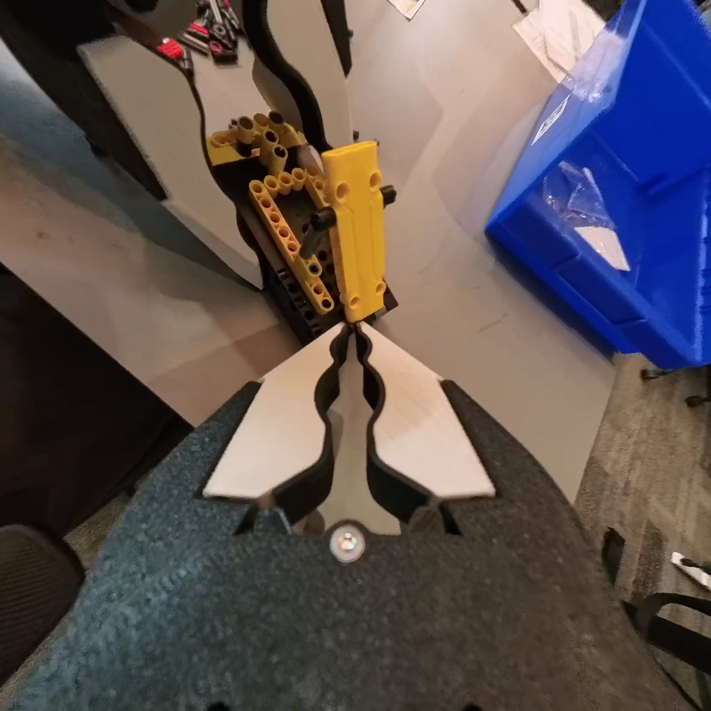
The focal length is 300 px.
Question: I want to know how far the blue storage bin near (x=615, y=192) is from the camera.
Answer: 0.356 metres

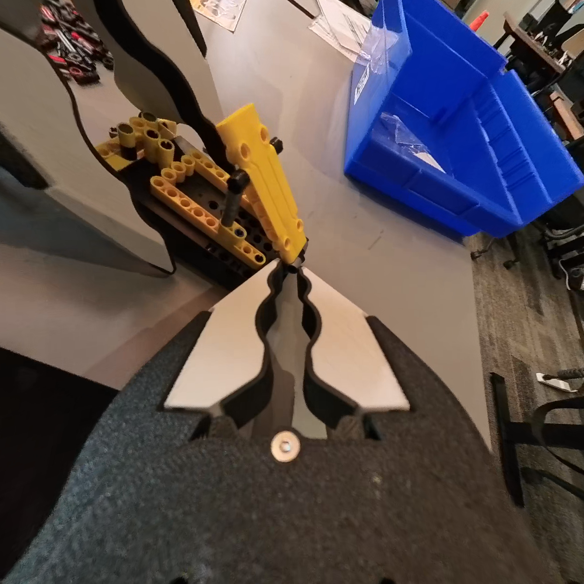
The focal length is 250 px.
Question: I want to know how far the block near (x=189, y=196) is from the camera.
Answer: 0.139 metres

